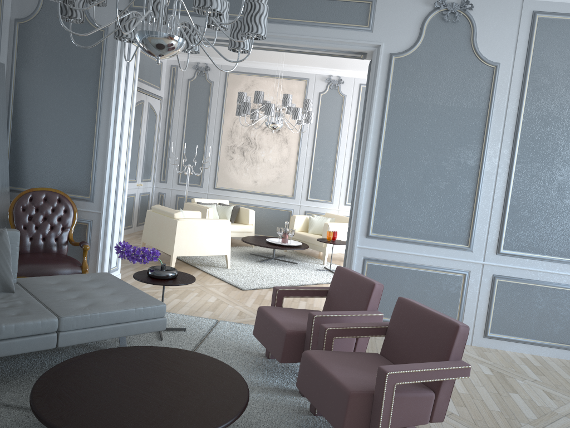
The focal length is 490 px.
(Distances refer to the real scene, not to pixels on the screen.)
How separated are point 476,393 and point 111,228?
3063 millimetres

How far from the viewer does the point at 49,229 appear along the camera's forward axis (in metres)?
3.92

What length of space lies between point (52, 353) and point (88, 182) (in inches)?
67.5

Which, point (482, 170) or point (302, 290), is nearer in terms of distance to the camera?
point (302, 290)

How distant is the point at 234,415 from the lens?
193cm

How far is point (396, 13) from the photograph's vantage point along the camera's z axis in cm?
378

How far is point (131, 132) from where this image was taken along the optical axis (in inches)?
171

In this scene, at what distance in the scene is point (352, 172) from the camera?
24.6 feet

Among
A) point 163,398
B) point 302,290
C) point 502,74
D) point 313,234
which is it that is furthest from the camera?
point 313,234

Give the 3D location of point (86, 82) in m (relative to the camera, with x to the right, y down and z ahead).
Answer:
(-1.64, -1.02, 4.09)

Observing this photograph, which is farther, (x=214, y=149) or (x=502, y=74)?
(x=214, y=149)

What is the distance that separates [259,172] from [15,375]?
5.42m

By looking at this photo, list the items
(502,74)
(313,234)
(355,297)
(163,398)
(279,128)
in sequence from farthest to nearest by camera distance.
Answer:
(313,234)
(279,128)
(502,74)
(355,297)
(163,398)

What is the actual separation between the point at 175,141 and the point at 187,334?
491cm

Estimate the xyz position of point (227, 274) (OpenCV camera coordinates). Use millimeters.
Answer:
(-609, 737, 5269)

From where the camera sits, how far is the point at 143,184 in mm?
7410

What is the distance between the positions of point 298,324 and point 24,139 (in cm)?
296

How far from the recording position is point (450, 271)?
3.86 m

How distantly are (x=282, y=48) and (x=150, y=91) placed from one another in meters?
3.71

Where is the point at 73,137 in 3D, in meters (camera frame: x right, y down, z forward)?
(-1.77, -0.56, 4.13)

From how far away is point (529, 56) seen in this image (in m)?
3.68

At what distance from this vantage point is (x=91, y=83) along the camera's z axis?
13.4 feet

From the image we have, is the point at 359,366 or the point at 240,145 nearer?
the point at 359,366
